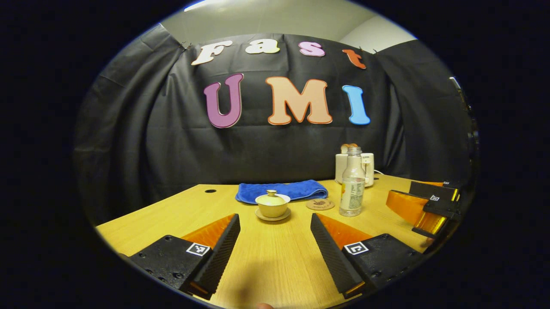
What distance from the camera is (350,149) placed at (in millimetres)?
296

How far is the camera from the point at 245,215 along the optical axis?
1.088 ft

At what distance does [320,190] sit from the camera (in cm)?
42.6

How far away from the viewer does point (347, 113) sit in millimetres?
659

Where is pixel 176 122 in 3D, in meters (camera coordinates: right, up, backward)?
(-0.568, 0.236, -0.632)

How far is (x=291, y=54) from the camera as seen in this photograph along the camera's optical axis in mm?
645

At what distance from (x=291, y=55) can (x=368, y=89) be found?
57.2 centimetres

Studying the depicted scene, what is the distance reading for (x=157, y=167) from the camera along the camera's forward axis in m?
0.57

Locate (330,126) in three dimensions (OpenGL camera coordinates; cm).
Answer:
(30.0, 19.0, -66.3)

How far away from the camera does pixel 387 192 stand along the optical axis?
38.0 cm

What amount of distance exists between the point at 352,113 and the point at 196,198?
2.986ft

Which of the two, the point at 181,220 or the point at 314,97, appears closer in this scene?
the point at 181,220

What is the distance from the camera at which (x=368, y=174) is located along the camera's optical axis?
1.473 feet

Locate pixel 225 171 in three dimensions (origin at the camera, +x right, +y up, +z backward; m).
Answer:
(-0.248, -0.081, -0.678)

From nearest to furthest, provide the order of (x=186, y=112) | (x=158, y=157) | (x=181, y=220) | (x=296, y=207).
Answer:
(x=181, y=220) → (x=296, y=207) → (x=158, y=157) → (x=186, y=112)

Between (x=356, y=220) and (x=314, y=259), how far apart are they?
6.42 inches

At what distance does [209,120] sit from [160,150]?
355 millimetres

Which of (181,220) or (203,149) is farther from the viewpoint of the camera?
(203,149)

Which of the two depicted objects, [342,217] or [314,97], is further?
[314,97]

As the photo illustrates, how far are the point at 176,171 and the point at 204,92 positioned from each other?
552 mm

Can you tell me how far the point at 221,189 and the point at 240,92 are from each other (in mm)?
574

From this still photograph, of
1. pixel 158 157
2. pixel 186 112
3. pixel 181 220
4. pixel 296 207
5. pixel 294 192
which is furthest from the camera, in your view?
pixel 186 112

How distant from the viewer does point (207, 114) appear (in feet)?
2.16
